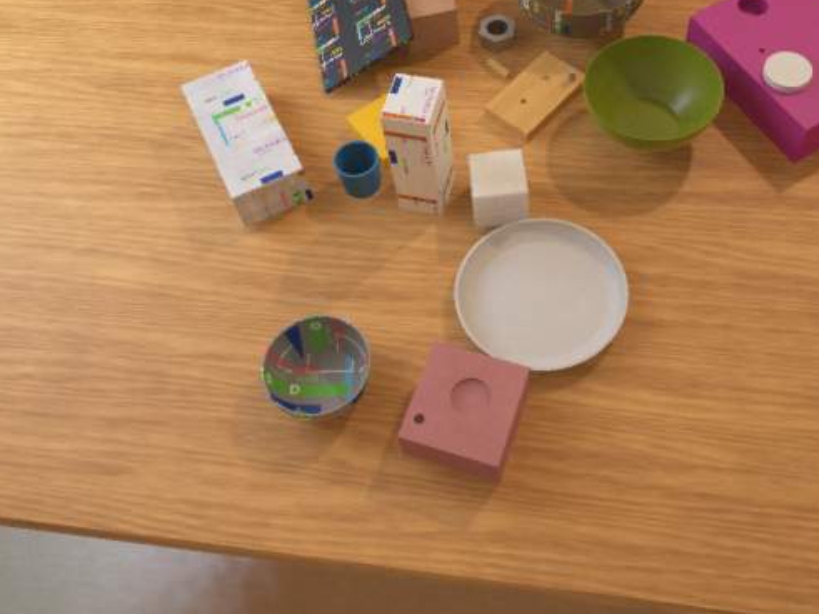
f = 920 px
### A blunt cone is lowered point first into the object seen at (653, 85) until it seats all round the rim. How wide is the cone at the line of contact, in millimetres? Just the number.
137

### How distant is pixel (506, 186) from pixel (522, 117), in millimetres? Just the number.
122

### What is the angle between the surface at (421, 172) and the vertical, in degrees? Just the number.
0

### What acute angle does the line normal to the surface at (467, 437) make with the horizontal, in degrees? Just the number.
90

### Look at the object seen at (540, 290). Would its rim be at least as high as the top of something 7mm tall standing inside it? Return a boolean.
true

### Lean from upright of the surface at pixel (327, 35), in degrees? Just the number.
62

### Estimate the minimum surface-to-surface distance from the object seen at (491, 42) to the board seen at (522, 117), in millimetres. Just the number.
40

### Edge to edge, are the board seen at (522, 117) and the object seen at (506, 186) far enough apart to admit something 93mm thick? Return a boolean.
false

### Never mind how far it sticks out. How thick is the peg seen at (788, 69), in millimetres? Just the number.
47

